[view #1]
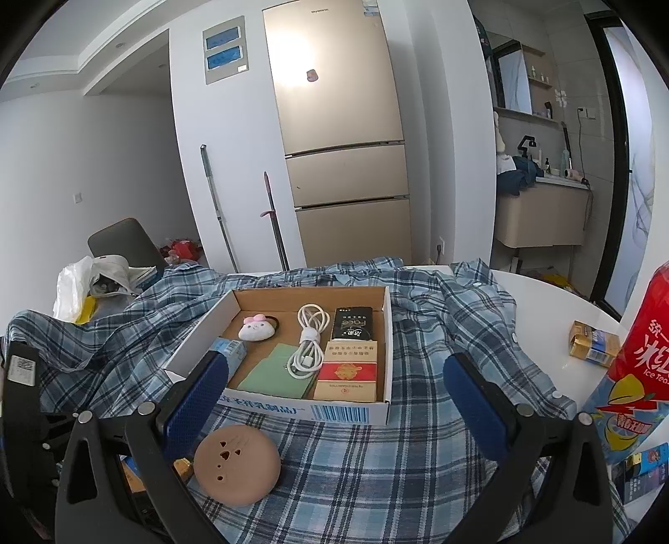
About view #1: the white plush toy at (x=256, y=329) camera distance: 313 millimetres
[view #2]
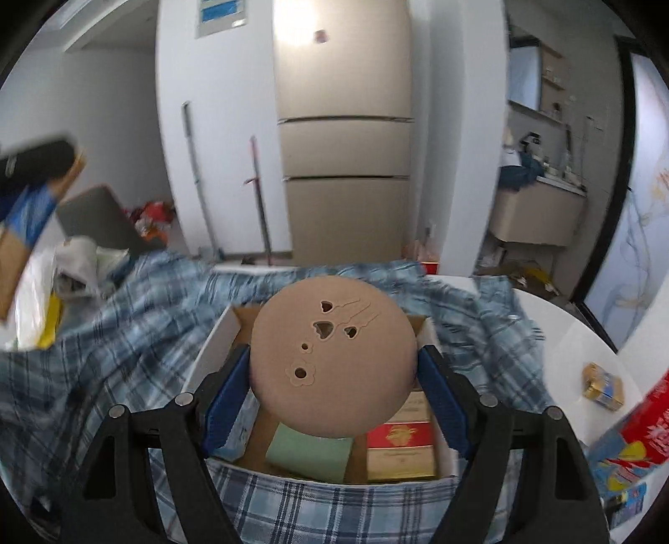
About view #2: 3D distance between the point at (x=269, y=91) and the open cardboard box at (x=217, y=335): 1438 millimetres
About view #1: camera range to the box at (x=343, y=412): 195 millimetres
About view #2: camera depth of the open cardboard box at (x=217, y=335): 266 millimetres
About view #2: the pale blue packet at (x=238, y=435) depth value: 185 millimetres
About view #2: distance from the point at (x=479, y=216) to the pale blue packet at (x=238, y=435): 1351 millimetres
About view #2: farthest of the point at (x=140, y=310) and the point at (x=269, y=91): the point at (x=269, y=91)
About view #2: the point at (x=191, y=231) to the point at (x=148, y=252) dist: 707 millimetres
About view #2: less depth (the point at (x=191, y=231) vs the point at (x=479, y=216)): the point at (x=479, y=216)
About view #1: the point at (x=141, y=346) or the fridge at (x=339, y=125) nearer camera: the point at (x=141, y=346)
